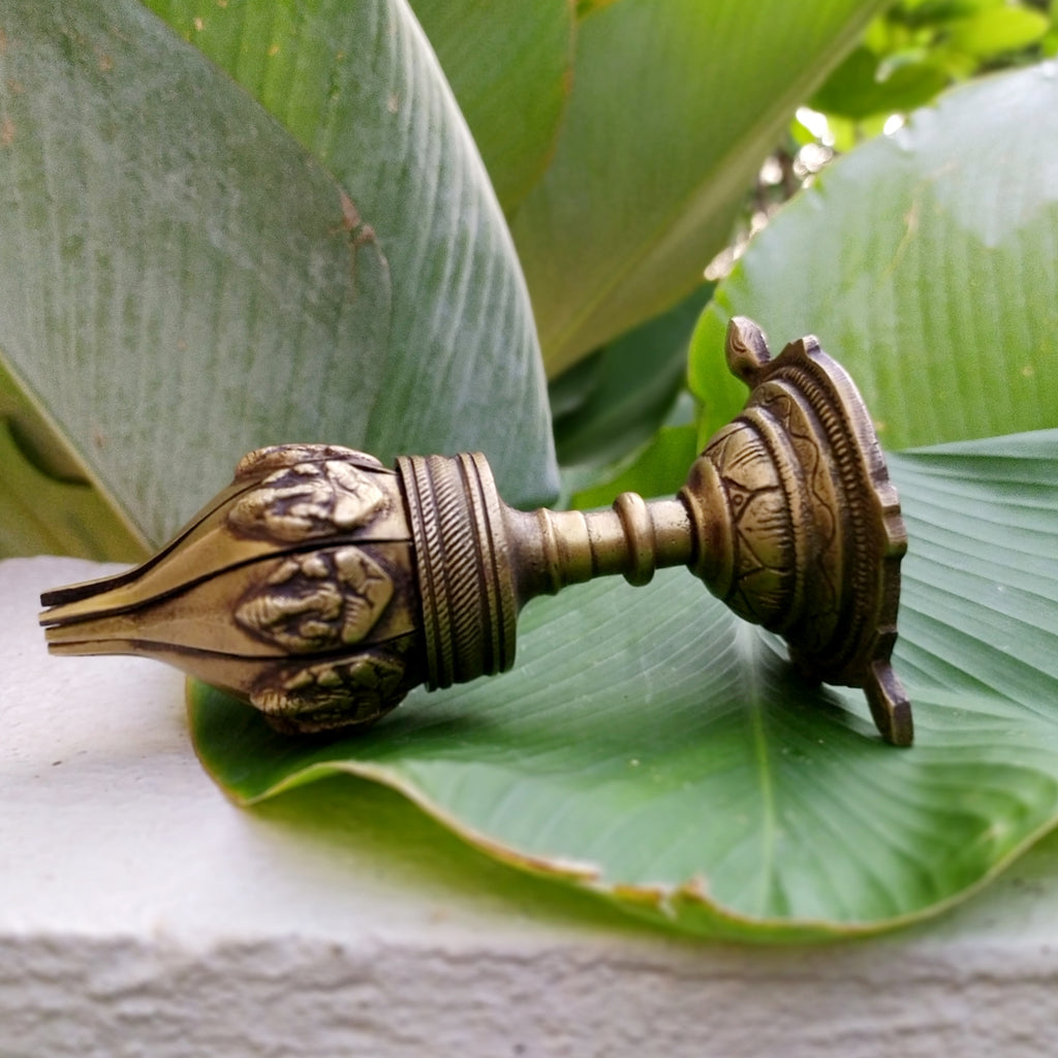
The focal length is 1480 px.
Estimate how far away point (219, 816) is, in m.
0.281
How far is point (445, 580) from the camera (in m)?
0.265
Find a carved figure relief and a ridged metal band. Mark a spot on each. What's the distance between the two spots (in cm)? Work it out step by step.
Carved figure relief: pixel (308, 501), depth ≈ 26.4 cm
Ridged metal band: pixel (460, 567), depth ≈ 26.5 cm
Difference in the image plane ≈ 2.9 cm
Depth difference = 26.5 - 26.4 = 0.1 cm
Total distance = √(difference in the image plane² + depth difference²) = √(2.9² + 0.1²) = 2.9 cm
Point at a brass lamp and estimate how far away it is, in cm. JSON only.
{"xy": [466, 564], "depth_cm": 26.5}
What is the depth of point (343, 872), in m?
0.267
